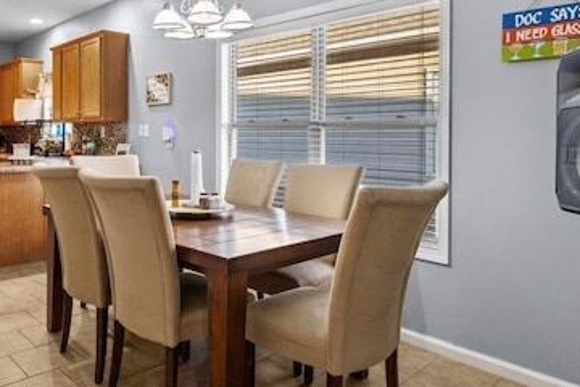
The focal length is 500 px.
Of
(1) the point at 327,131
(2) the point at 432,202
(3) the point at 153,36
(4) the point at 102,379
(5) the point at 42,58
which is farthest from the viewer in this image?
(5) the point at 42,58

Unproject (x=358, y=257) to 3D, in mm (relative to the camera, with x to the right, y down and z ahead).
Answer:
(216, 205, 1766)

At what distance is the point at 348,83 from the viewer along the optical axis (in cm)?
338

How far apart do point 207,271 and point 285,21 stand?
7.38ft

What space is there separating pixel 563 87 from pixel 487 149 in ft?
2.06

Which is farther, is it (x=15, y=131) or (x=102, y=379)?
(x=15, y=131)

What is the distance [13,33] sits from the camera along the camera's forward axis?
6475mm

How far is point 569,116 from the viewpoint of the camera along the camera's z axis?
2083 millimetres

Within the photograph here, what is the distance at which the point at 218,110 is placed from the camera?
4.05m

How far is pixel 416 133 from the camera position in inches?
123

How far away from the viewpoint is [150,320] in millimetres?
2008

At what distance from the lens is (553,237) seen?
2.60 m

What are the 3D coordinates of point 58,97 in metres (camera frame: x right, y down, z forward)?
(-2.73, -1.13, 5.47)

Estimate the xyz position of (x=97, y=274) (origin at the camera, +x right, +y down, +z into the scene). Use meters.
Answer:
(-0.92, 0.39, 2.33)

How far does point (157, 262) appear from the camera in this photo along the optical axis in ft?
6.29

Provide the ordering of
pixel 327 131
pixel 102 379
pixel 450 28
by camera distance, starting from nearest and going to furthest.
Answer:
1. pixel 102 379
2. pixel 450 28
3. pixel 327 131

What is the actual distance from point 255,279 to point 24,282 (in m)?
2.11

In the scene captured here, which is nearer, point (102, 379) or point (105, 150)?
point (102, 379)

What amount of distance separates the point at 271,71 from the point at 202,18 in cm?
139

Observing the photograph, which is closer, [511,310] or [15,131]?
[511,310]

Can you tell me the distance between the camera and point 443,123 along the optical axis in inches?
114

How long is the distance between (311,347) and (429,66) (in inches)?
72.9

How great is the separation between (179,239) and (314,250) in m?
0.56
